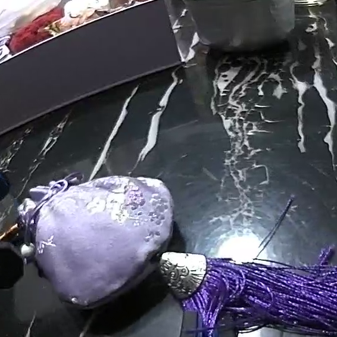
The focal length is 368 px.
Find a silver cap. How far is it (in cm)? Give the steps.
Position in the image: (184, 274)
Endpoints: (181, 299), (183, 253)
Apparent span = √((183 − 181)² + (299 − 253)²) = 46 px
True span ≈ 1.8 cm
Distance from the camera = focal length × true span / apparent span = 368 × 1.8 / 46 = 14.4 cm
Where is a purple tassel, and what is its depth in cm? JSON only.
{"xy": [297, 294], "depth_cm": 12.8}
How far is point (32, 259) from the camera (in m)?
0.15
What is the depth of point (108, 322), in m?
0.14
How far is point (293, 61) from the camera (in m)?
0.24
